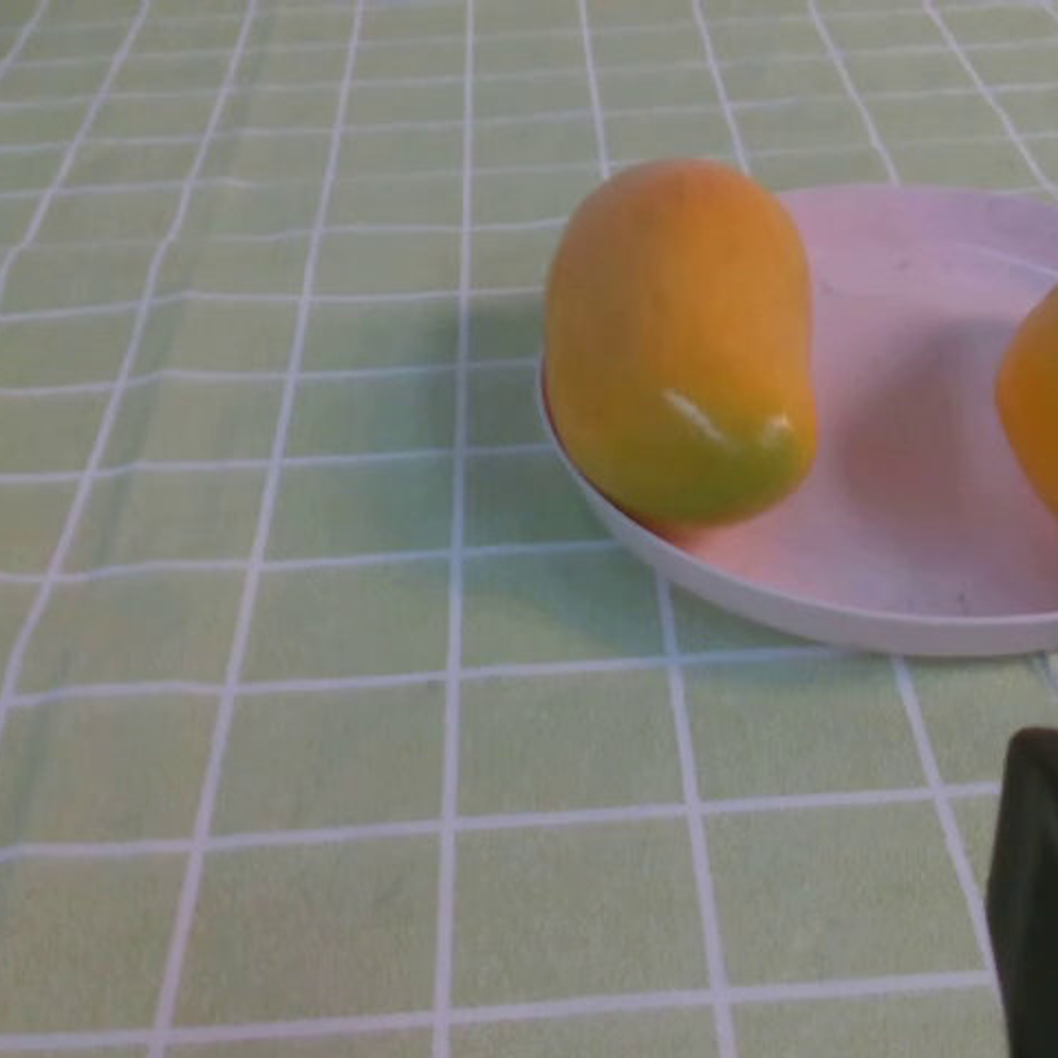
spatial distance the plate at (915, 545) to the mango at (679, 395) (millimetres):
75
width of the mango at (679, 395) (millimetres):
61
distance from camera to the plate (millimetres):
315
